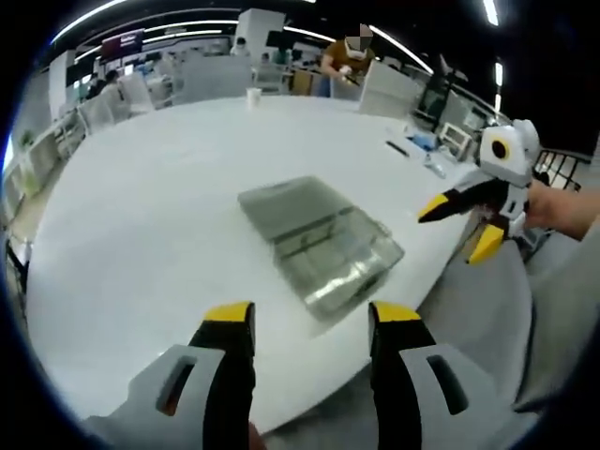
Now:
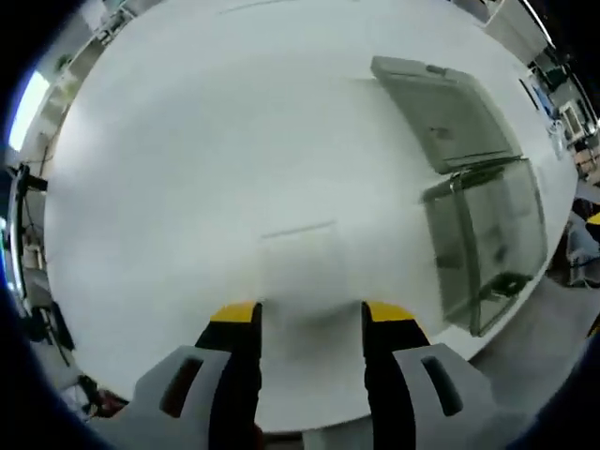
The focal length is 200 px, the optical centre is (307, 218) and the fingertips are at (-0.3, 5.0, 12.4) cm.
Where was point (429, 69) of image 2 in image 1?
[276, 189]
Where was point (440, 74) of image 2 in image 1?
[284, 188]
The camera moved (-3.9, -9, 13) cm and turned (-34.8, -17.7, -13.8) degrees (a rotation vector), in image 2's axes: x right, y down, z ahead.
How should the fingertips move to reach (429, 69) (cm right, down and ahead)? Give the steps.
Same point in image 1: (276, 189)
Lens distortion: too large to triangulate
Estimated depth ≈ 13.1 cm
Right of the camera ≈ 12.4 cm
Down from the camera ≈ -15.1 cm
Offset = (right, down, depth) − fingertips = (12.4, -15.1, 13.1) − (-0.3, 5.0, 12.4) = (12.7, -20.1, 0.7) cm
Between the fingers? no
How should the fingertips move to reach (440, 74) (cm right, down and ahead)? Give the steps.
Same point in image 1: (284, 188)
Lens distortion: too large to triangulate
Estimated depth ≈ 13.4 cm
Right of the camera ≈ 14.1 cm
Down from the camera ≈ -15.3 cm
Offset = (right, down, depth) − fingertips = (14.1, -15.3, 13.4) − (-0.3, 5.0, 12.4) = (14.4, -20.3, 1.0) cm
Between the fingers? no
